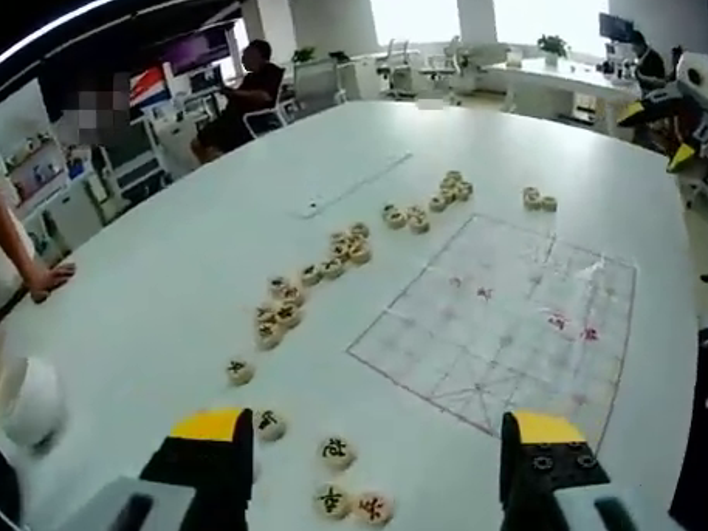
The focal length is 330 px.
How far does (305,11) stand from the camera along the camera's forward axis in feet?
16.016

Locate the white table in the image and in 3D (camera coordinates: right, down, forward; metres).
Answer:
(189, 268), at (-0.260, 0.005, 0.472)

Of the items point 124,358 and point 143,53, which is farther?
point 143,53

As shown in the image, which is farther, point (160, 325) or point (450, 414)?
point (160, 325)

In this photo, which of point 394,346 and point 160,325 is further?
point 160,325

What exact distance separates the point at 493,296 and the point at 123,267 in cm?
64.3

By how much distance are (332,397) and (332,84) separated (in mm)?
3027

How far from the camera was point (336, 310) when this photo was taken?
13.82 inches

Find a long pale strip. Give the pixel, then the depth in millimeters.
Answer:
(355, 183), 586 millimeters

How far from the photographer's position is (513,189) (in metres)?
0.483

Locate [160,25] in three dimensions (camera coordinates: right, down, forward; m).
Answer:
(-3.438, -4.170, 3.766)

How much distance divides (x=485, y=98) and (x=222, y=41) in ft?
11.291

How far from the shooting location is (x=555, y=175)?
0.503 metres

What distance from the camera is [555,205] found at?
418 millimetres

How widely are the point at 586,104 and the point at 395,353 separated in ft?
14.126

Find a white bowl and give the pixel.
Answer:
(31, 401)

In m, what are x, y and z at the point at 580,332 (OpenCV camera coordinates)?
(0.224, 0.066, 0.263)

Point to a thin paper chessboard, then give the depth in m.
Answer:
(508, 322), 0.293 m

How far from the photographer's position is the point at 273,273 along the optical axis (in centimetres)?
42.2

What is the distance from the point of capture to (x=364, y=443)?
0.761ft

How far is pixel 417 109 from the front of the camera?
38.03 inches
